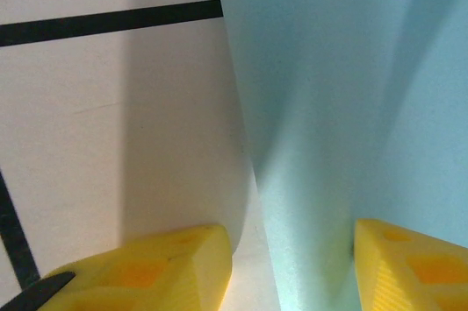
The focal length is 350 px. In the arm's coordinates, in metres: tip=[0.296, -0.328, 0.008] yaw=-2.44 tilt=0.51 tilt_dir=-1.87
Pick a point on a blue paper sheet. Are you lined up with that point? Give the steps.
Blue paper sheet: at (357, 4)
Where the gripper would land: (284, 233)
Offset right in the image ≈ 0.020 m
Offset up in the image ≈ 0.061 m
Image right, in the arm's axes = (cos(yaw), sin(yaw)) = (cos(-2.44), sin(-2.44)) = (-0.764, -0.645)
Image up, in the arm's axes = (-sin(yaw), cos(yaw)) = (0.645, -0.764)
Move = offset right × image right + offset up × image up = 0.020 × (-0.764, -0.645) + 0.061 × (0.645, -0.764) = (0.024, -0.060) m
Target = tip + move = (0.296, -0.328) + (0.024, -0.060) = (0.320, -0.388) m
Length of the move = √(0.024² + (-0.060)²) = 0.065 m
Lined up (within 0.02 m)? 0.065 ≥ 0.02, so no
